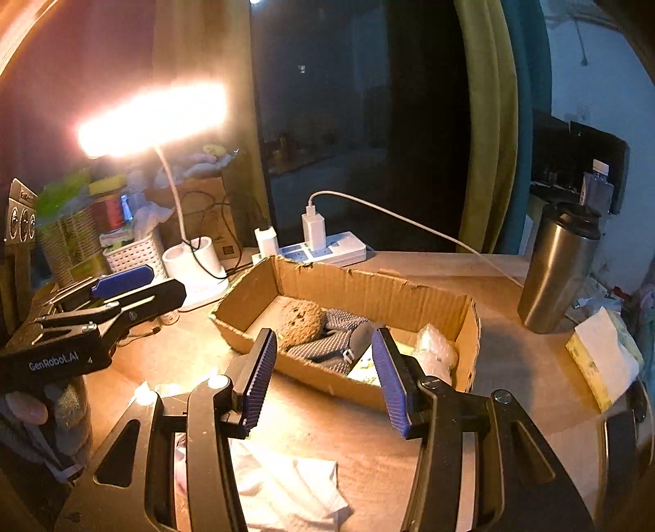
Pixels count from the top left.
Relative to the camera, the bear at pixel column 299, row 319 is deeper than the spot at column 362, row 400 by seventy-six millimetres.
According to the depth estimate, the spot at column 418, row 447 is one hundred seventy-two millimetres from the camera.
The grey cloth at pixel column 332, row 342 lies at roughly two hundred fifty-three millimetres from the camera.
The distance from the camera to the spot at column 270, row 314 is three hundred thirty-five millimetres.
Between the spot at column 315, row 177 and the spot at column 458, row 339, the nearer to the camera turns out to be the spot at column 458, row 339.
